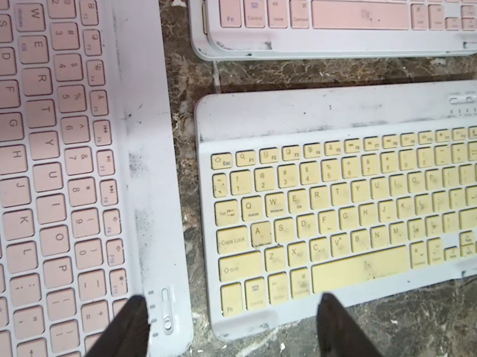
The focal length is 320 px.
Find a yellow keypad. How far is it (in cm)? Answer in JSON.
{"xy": [336, 211], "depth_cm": 23.4}
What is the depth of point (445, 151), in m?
0.260
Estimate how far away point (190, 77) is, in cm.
20.6
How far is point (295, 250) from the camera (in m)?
0.223
